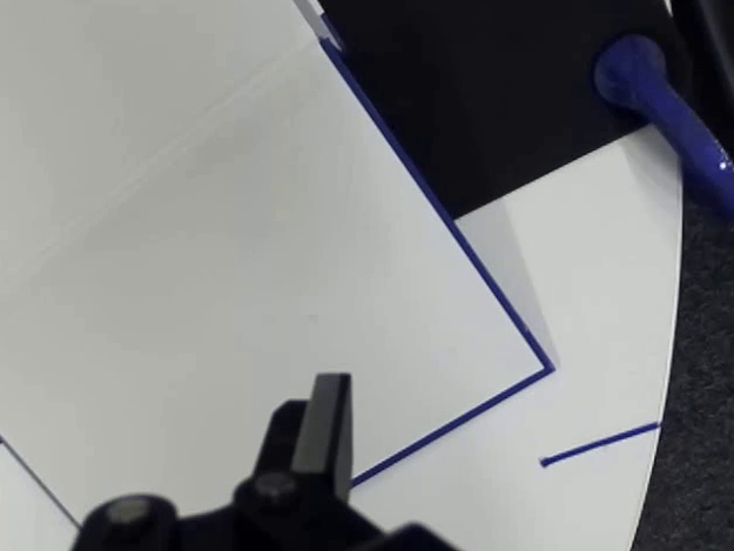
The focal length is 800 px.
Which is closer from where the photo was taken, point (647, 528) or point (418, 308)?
point (418, 308)

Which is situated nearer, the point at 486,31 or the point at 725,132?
the point at 486,31

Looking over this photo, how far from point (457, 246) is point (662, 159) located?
0.314 feet

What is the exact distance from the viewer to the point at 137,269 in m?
0.388

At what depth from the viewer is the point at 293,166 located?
36.0 centimetres

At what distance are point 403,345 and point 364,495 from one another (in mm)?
85

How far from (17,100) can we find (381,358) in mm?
209

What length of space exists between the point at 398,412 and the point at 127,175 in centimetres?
16.8

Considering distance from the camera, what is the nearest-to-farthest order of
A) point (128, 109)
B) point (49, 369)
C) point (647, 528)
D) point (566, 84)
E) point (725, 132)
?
1. point (566, 84)
2. point (128, 109)
3. point (49, 369)
4. point (725, 132)
5. point (647, 528)

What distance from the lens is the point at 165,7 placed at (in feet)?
1.187

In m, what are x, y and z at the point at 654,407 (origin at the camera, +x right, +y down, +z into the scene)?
(0.130, 0.060, 0.355)

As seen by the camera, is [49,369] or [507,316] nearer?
[507,316]

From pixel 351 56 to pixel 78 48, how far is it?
124 mm

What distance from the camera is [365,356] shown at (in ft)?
1.239

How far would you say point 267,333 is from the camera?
38.4 centimetres

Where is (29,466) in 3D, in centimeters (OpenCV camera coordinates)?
(-17.5, 10.0, 42.6)

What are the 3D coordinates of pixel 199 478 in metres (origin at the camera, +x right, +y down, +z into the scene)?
(-0.085, 0.104, 0.412)

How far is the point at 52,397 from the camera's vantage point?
413 millimetres

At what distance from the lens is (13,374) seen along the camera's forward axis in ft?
1.354

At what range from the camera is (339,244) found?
0.366m

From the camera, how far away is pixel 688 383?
104.7 centimetres

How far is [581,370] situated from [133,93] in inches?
9.42

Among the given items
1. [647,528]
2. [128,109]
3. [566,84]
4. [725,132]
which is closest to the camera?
[566,84]
